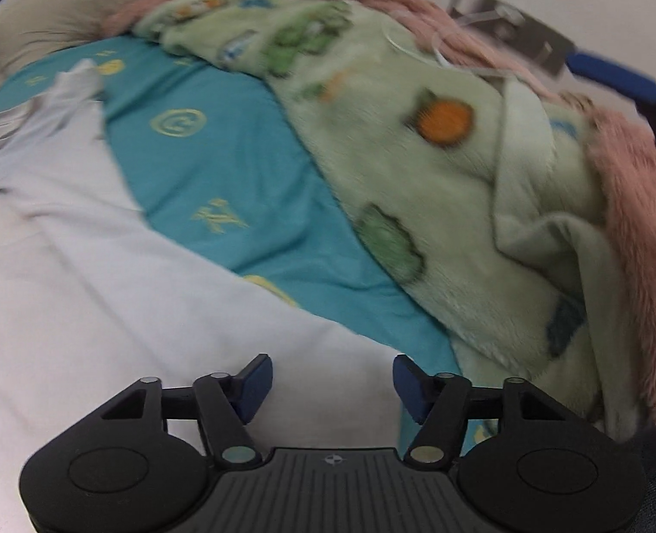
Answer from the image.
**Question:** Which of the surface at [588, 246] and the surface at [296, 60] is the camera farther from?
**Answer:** surface at [296, 60]

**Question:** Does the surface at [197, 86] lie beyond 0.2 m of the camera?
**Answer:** yes

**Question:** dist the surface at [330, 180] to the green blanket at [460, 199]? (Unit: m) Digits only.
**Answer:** 0.125

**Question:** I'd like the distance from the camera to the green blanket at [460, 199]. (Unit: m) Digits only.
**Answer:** 0.231

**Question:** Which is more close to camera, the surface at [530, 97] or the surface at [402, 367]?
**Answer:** surface at [402, 367]

